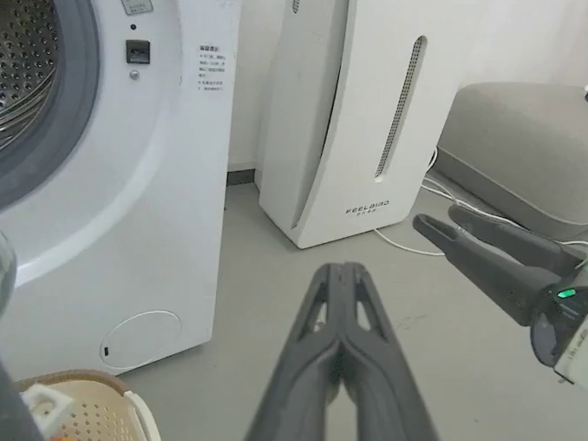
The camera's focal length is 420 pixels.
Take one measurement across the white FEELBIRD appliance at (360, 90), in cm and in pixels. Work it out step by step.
Real size ≈ 40.4 cm
Edges: (271, 74), (449, 107)
Size in the image = sqrt((449 - 271)^2 + (107 - 74)^2) = 181 px
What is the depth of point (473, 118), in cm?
132.3
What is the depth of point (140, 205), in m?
0.48
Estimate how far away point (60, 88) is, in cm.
38.6
